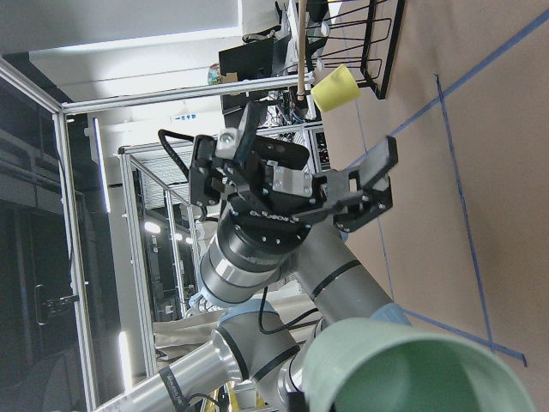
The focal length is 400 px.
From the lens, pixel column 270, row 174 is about 12.5 in away.
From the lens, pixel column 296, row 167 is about 13.5 in away.
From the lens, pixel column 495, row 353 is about 24.1 in away.
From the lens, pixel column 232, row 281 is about 16.2 in away.
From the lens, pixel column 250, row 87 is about 55.8 in away.
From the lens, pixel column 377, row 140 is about 37.5 in away.
